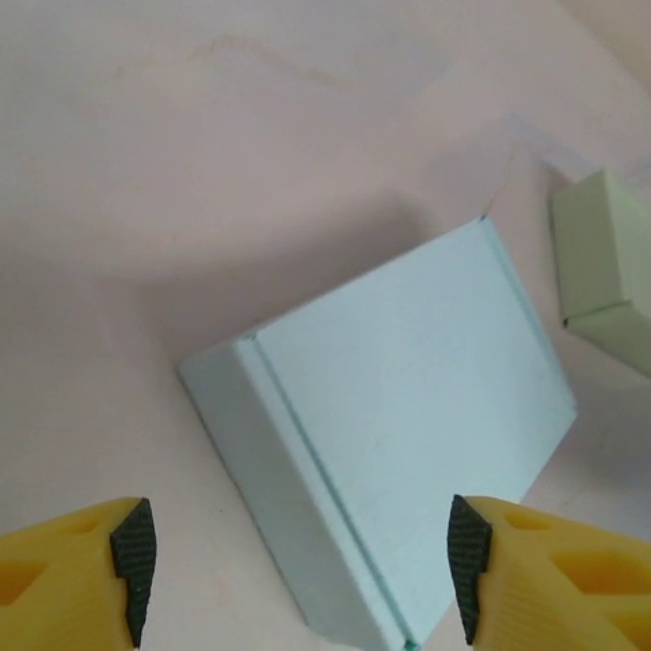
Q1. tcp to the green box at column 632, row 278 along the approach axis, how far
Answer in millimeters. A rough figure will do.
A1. About 243 mm

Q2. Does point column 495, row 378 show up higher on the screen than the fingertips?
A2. Yes

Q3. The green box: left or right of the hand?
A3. Right

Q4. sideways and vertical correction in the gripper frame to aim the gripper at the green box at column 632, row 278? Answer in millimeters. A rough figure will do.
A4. Right: 209 mm; down: 45 mm

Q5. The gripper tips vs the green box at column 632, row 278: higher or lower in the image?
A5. Lower

